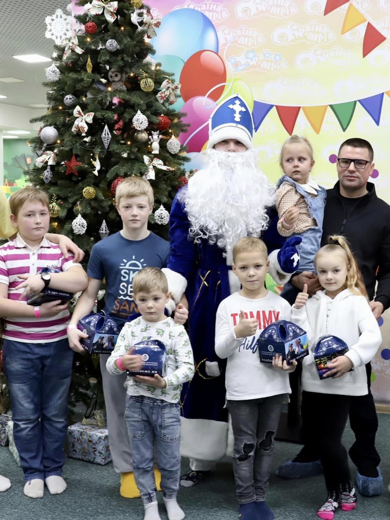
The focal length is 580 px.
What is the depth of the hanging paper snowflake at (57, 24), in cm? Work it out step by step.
Opposite edges: (59, 8), (59, 45)
Actual span ≈ 28.0 cm
Span in the image = 45 - 8 = 37 px
Depth = focal length * actual span / span in the image = 580 * 28.0 / 37 = 438.9 cm
